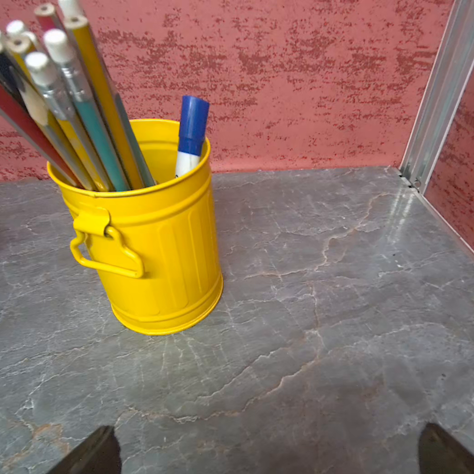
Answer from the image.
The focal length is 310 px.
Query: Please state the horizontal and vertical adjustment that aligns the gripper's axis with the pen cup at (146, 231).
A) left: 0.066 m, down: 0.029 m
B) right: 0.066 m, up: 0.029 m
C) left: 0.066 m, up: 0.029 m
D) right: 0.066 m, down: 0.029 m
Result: C
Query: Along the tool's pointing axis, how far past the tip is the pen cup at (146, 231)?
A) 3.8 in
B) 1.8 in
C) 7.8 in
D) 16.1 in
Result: A
